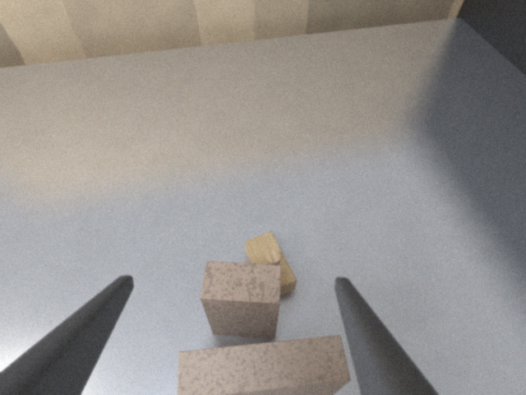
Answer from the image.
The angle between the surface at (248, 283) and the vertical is 90 degrees.
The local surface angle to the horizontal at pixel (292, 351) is 0 degrees.
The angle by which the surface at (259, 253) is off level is 0 degrees.
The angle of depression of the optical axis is 53 degrees.
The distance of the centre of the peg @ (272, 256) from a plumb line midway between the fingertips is 13 cm.
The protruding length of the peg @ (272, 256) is 1 cm.
